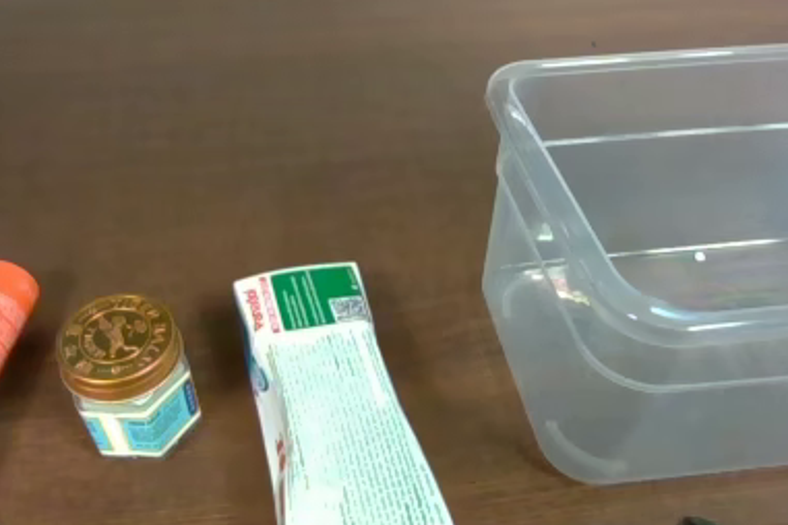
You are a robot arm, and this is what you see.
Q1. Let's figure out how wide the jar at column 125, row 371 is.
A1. about 1.5 in

